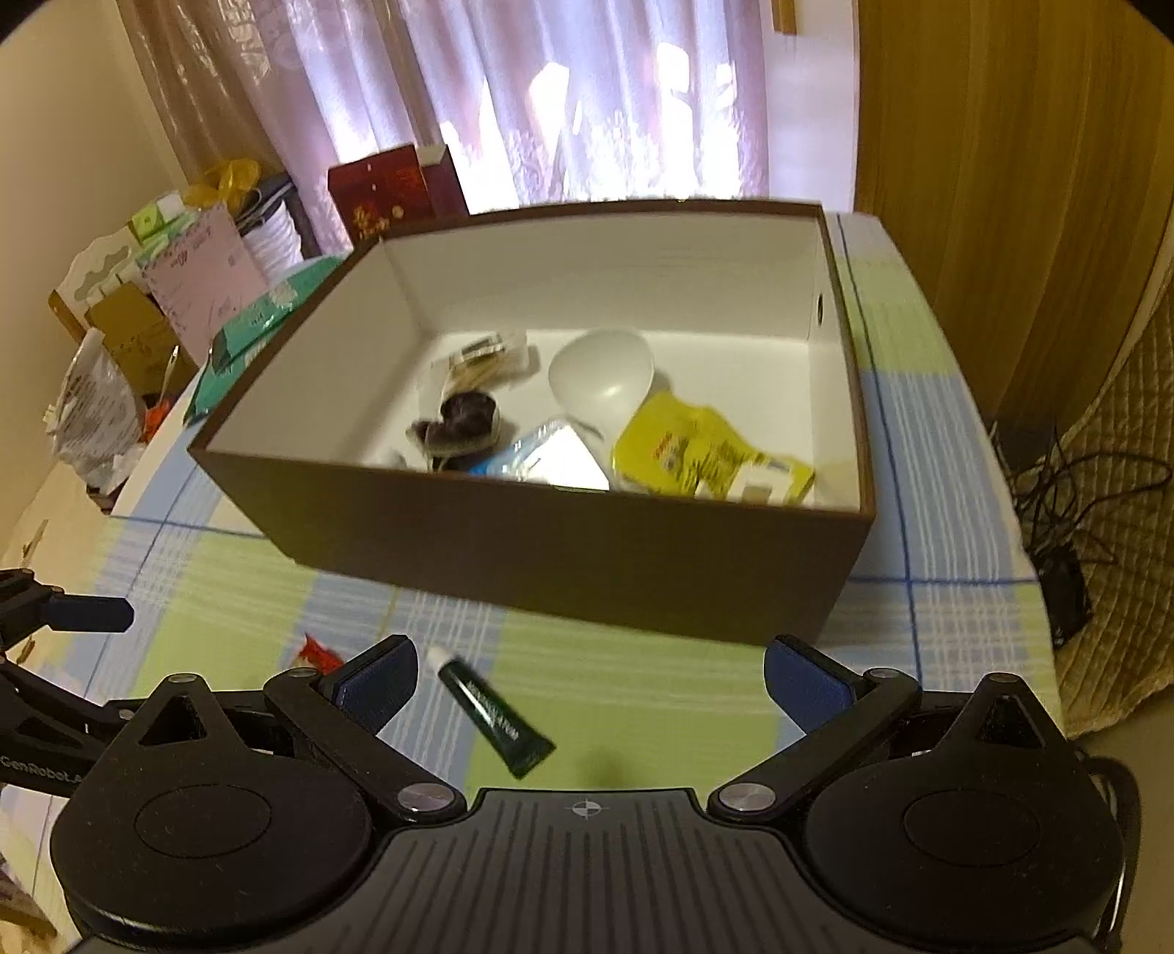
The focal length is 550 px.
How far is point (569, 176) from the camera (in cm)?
131.7
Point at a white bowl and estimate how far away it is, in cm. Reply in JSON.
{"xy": [601, 376], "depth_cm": 36.2}
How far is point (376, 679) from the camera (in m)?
0.101
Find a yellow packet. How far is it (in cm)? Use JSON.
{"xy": [679, 448], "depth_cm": 30.6}
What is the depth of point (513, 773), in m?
0.239
